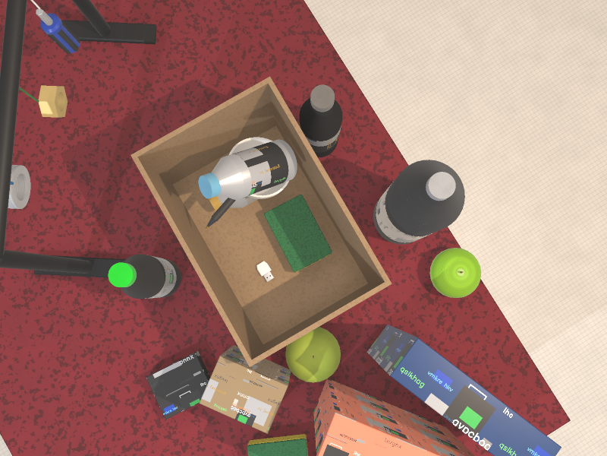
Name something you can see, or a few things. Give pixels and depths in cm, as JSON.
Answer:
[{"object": "nut", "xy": [52, 101], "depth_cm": 81.2}]

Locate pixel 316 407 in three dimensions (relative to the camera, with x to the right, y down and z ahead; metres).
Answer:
(0.020, 0.268, 0.983)

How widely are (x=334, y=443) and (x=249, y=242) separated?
388 millimetres

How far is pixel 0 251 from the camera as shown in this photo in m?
0.71

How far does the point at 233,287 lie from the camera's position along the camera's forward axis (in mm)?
1021

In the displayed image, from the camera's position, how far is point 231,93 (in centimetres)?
105.3

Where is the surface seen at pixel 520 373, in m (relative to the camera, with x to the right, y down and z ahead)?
(0.332, 0.223, 1.011)

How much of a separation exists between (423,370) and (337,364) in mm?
243

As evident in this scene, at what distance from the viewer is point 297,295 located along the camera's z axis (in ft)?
3.35

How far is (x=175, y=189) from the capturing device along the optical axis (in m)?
1.04

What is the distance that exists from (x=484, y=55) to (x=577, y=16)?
28.1 centimetres

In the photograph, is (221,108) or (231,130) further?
(231,130)

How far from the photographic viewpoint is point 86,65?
3.471 feet

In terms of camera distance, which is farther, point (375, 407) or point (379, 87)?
point (379, 87)

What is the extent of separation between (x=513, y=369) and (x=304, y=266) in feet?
1.17

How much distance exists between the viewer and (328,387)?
3.012 ft

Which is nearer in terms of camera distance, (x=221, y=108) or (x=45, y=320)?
(x=221, y=108)

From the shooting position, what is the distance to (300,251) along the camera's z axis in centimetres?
99.7
